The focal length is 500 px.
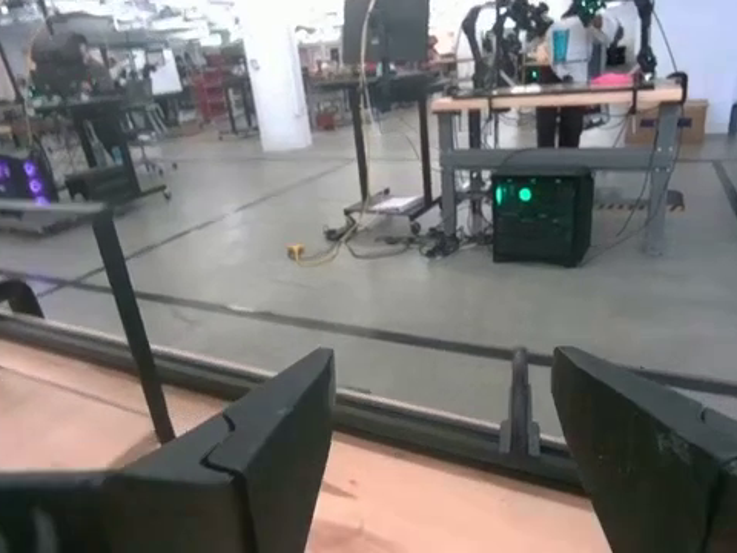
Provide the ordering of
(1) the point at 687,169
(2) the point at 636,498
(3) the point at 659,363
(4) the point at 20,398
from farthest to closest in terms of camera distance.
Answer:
(1) the point at 687,169, (3) the point at 659,363, (4) the point at 20,398, (2) the point at 636,498

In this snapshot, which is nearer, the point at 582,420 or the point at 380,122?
the point at 582,420

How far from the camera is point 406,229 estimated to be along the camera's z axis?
131.73 inches

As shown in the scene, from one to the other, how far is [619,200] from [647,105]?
961 millimetres

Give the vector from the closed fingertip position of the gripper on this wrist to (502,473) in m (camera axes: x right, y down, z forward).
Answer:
(0.067, 0.104, 0.196)

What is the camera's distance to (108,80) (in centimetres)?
444.9

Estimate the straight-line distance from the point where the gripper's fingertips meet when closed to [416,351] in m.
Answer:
1.955

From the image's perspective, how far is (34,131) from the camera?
4353mm

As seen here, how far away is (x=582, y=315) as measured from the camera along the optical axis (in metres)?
2.136

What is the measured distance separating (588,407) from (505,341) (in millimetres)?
2015

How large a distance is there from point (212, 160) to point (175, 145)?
44.3 cm

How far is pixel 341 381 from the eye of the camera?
189.3 centimetres

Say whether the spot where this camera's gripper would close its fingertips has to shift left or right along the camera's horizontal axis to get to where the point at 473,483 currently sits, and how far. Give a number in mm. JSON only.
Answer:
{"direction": "right", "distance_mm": 48}

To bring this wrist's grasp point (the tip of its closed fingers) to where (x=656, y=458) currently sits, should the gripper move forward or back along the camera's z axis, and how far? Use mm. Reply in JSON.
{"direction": "back", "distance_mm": 41}

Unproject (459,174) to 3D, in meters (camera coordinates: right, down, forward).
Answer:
(0.568, -0.631, 3.055)

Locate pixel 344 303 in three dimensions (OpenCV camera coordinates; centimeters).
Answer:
(-11.5, 13.4, 250.0)

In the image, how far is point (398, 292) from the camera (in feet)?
8.341

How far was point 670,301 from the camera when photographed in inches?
84.46

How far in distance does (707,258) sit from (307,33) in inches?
158.64

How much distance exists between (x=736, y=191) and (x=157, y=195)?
4.897 m

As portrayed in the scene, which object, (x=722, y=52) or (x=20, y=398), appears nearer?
(x=20, y=398)

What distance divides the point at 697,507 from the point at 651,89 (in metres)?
2.782

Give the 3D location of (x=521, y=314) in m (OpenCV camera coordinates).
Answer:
(0.691, 0.169, 2.211)

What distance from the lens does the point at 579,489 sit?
11.30 inches

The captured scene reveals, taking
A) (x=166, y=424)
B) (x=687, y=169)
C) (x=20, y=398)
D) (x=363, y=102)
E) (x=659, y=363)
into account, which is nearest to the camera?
(x=166, y=424)

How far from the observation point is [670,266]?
96.91 inches

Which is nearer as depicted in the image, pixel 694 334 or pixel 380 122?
pixel 694 334
